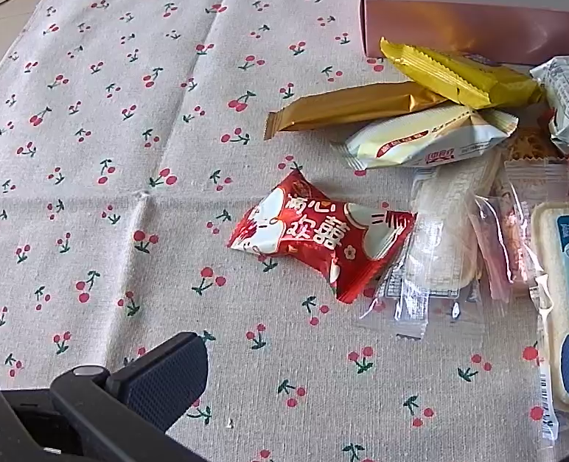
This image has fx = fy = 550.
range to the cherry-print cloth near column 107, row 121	33.6cm
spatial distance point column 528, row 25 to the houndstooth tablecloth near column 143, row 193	not in view
